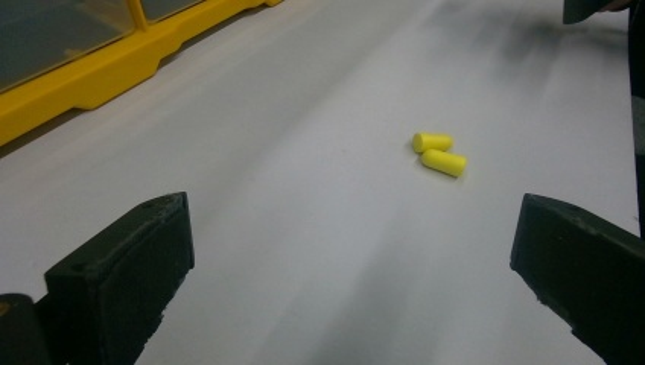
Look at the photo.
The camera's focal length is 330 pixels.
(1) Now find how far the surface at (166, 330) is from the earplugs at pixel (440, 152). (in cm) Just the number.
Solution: 16.8
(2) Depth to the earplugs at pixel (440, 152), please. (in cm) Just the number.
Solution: 19.7
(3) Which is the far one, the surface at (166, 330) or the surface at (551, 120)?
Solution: surface at (551, 120)
